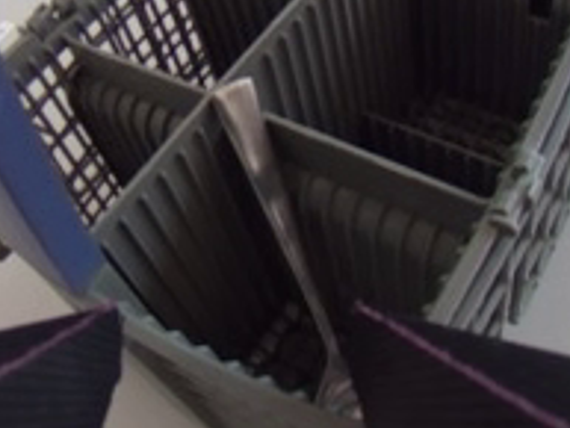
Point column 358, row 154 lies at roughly 16.6 cm from the camera.
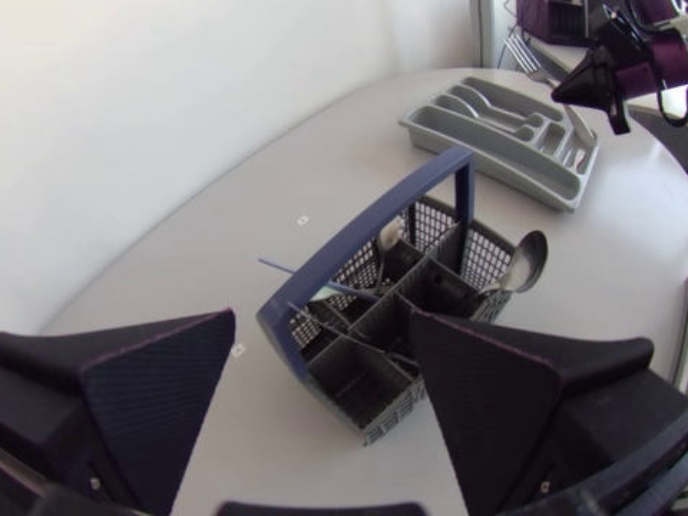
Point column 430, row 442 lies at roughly 29.7 cm from the camera.
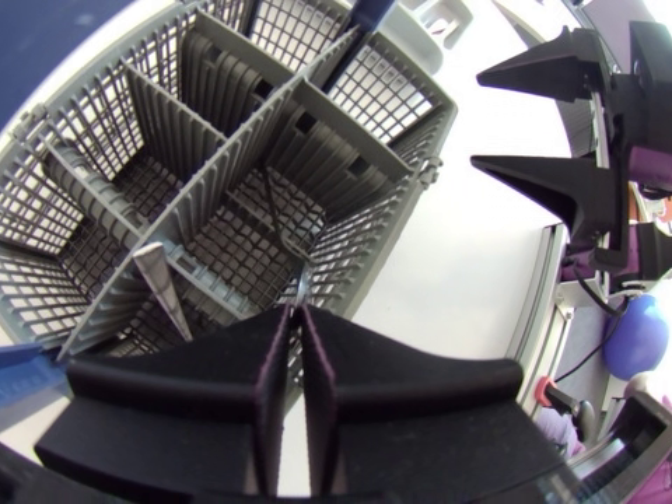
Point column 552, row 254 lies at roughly 34.6 cm from the camera.
